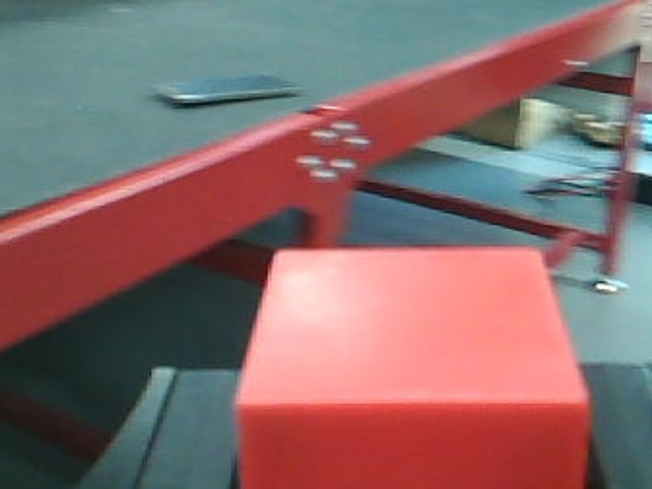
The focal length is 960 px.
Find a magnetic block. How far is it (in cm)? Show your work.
Position in the image: (414, 404)
Opposite edges: (242, 459), (587, 455)
Span in the image = sqrt((587 - 242)**2 + (459 - 455)**2) = 345 px
True span ~ 3.6 cm
Distance = focal length * true span / span in the image = 960 * 3.6 / 345 = 10.0 cm
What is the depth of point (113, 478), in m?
0.093
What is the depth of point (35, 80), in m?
1.070
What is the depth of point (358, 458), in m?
0.095
